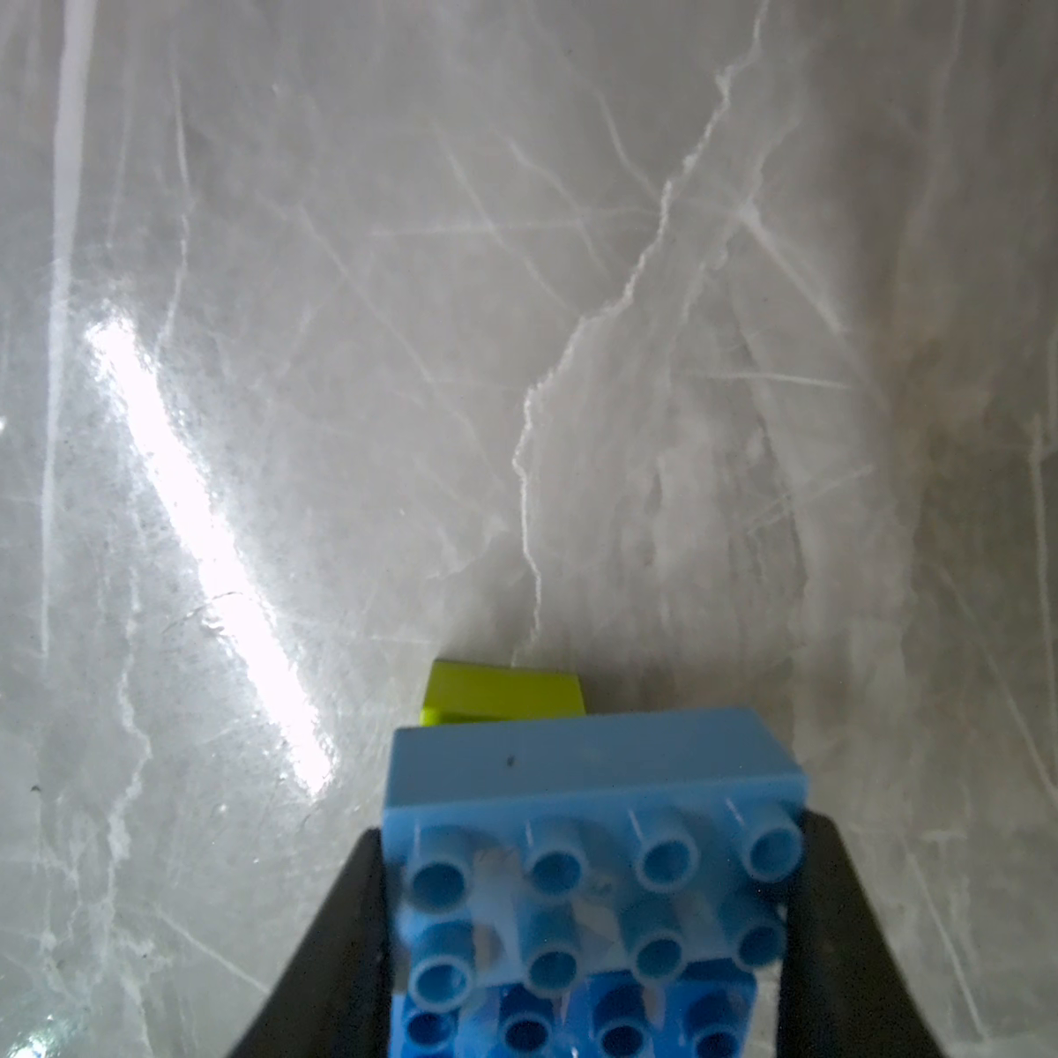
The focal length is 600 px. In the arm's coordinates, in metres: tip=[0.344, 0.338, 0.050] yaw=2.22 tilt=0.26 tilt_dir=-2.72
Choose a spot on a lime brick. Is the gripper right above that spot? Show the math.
Lime brick: at (502, 689)
Going straight down, the gripper lands at: (527, 865)
Gap right in the picture ≈ -0.004 m
Gap up in the picture ≈ 0.015 m
Picture right, in the arm's axes = (cos(yaw), sin(yaw)) = (cos(2.22), sin(2.22)) = (-0.605, 0.797)
Picture up, in the arm's axes = (-sin(yaw), cos(yaw)) = (-0.797, -0.605)
Move = gap right × picture right + gap up × picture up = -0.004 × (-0.605, 0.797) + 0.015 × (-0.797, -0.605) = (-0.010, -0.012) m
New position = tip + move = (0.344, 0.338) + (-0.010, -0.012) = (0.334, 0.326) m
Length of the move = √((-0.010)² + (-0.012)²) = 0.016 m
Lined up (within 0.02 m)? 0.016 < 0.02, so yes
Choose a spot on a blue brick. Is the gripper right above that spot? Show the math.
Blue brick: at (595, 769)
Going straight down, the gripper lands at: (527, 865)
Gap right in the picture ≈ 0.010 m
Gap up in the picture ≈ 0.019 m
Picture right, in the arm's axes = (cos(yaw), sin(yaw)) = (cos(2.22), sin(2.22)) = (-0.605, 0.797)
Picture up, in the arm's axes = (-sin(yaw), cos(yaw)) = (-0.797, -0.605)
Move = gap right × picture right + gap up × picture up = 0.010 × (-0.605, 0.797) + 0.019 × (-0.797, -0.605) = (-0.021, -0.004) m
New position = tip + move = (0.344, 0.338) + (-0.021, -0.004) = (0.323, 0.334) m
Length of the move = √((-0.021)² + (-0.004)²) = 0.021 m
Lined up (within 0.02 m)? 0.021 ≥ 0.02, so no
